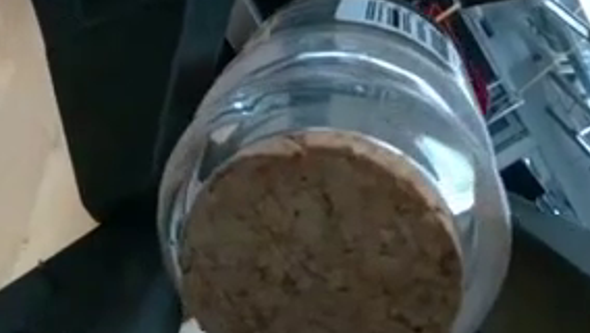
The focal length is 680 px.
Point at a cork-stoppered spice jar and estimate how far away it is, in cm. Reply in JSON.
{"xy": [333, 225], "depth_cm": 7.1}
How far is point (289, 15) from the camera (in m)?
0.10
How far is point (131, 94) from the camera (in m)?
0.10
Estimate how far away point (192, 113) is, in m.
0.10
